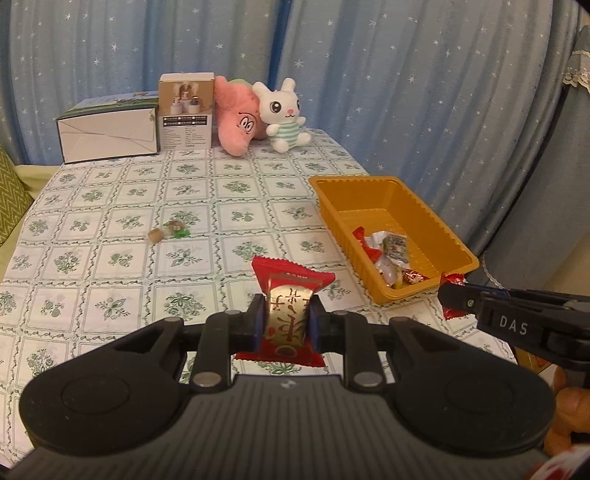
depth from camera for the surface at (x=147, y=318)
Answer: About 30.2 cm
How much is the distance from the surface at (x=363, y=54) to the surface at (x=147, y=318)?
Answer: About 95.9 cm
What's the range from the camera to the surface at (x=363, y=54)?
Answer: About 77.2 cm
